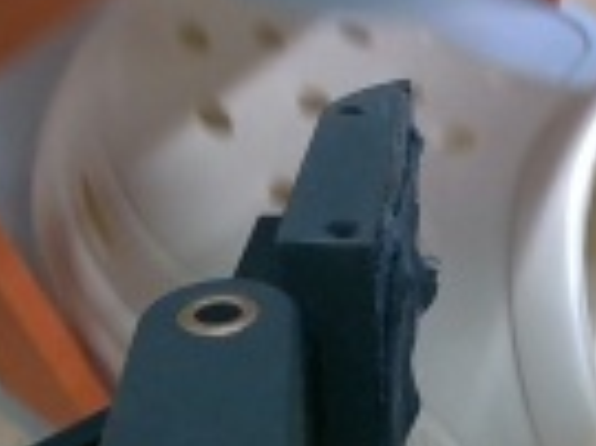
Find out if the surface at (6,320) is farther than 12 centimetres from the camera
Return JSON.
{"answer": true}
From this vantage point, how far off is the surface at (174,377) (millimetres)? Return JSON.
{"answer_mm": 68}
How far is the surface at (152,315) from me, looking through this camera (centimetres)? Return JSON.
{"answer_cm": 7.5}
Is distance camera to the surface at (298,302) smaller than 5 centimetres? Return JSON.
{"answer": false}
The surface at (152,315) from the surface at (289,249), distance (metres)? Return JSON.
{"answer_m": 0.011}
